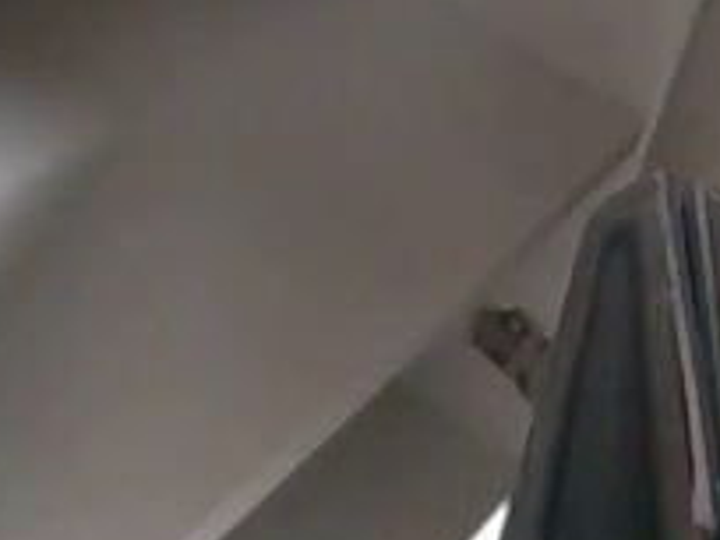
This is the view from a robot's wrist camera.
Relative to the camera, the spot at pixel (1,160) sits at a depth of 0.437m.
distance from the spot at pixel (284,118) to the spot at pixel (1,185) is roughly 0.111m
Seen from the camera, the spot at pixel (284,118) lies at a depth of 0.482m.
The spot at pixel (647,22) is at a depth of 0.492m.
